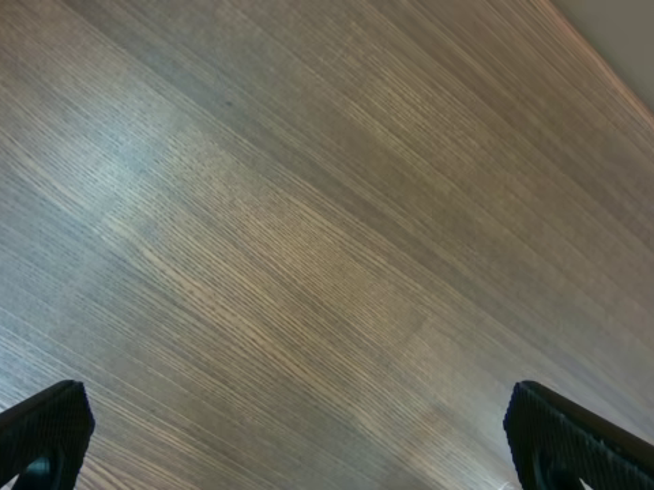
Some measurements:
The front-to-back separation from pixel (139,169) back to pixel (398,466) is 2 inches.
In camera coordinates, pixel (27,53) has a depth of 11 inches.
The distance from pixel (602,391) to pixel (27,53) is 20 inches.
